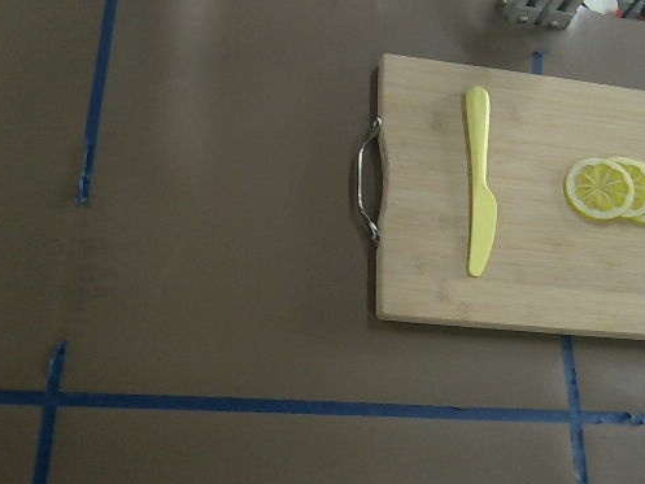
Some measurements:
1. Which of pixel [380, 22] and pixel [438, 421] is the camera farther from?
Pixel [380, 22]
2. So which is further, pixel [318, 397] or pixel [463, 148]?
Pixel [463, 148]
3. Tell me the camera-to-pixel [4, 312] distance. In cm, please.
44.7 centimetres
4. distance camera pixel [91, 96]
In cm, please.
51.0 centimetres
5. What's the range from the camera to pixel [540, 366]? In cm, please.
49.3 centimetres
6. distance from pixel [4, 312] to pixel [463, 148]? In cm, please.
39.1 centimetres
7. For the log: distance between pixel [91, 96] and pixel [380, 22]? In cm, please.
27.1 centimetres
